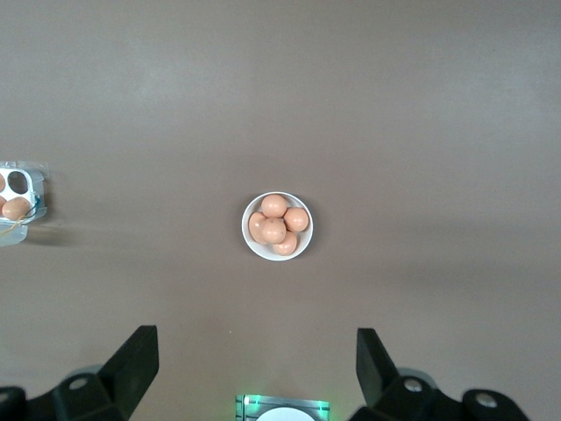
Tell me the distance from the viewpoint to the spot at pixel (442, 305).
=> About 62.5 centimetres.
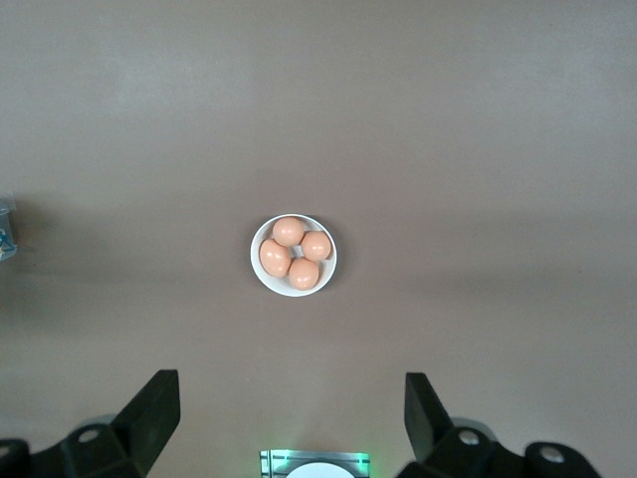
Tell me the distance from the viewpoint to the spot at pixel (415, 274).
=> About 57.6 centimetres.
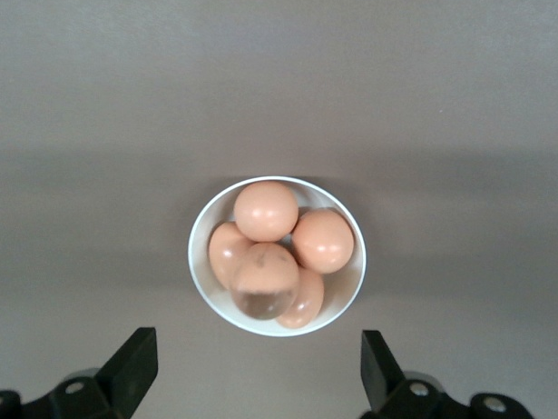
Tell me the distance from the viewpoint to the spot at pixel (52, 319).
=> About 32.2 centimetres.
